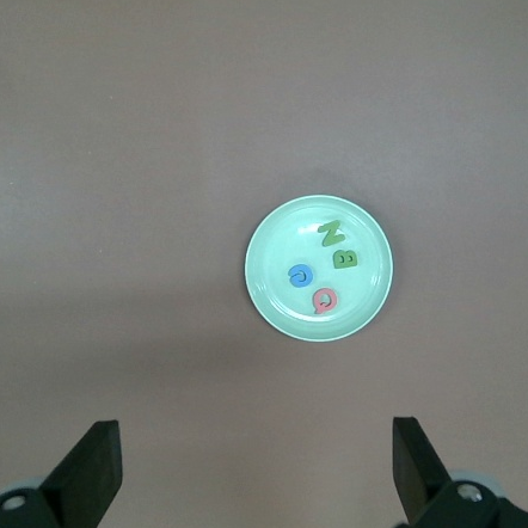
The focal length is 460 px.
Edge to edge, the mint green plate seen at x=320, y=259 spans 19.7 centimetres.
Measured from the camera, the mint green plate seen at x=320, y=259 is 64.0 centimetres away.
